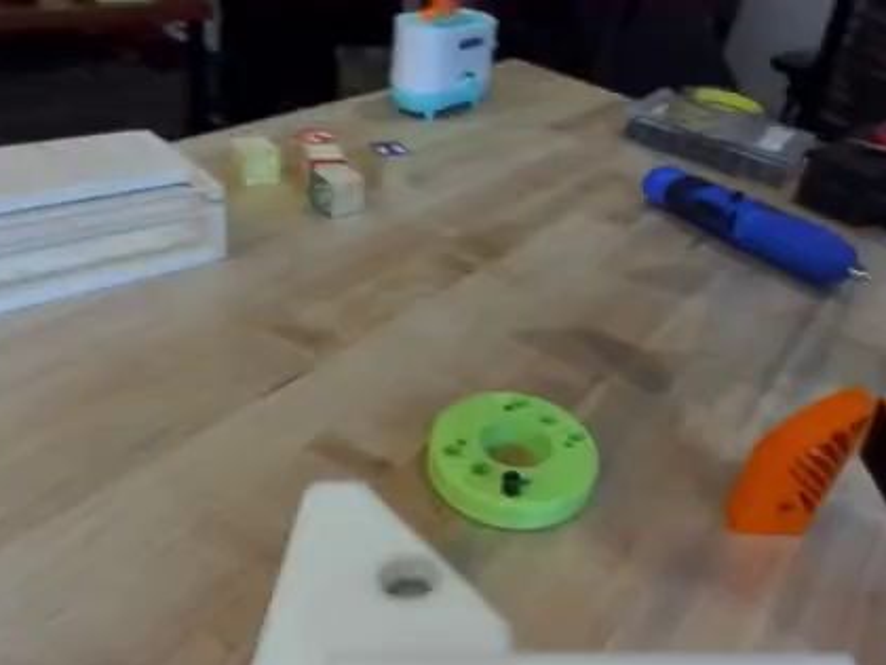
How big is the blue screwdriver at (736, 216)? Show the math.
True span: about 21.2 cm
Edge pixels: (647, 173), (864, 278)
Span in the image = sqrt((864 - 647)^2 + (278 - 173)^2) = 241 px
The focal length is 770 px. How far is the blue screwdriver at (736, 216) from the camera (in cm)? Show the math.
Distance = focal length * true span / span in the image = 770 * 21.2 / 241 = 67.7 cm
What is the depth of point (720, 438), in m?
0.461
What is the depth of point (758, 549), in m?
0.392
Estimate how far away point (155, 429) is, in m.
0.389
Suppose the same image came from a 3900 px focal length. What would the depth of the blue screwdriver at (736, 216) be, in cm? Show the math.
Distance = focal length * true span / span in the image = 3900 * 21.2 / 241 = 343.1 cm
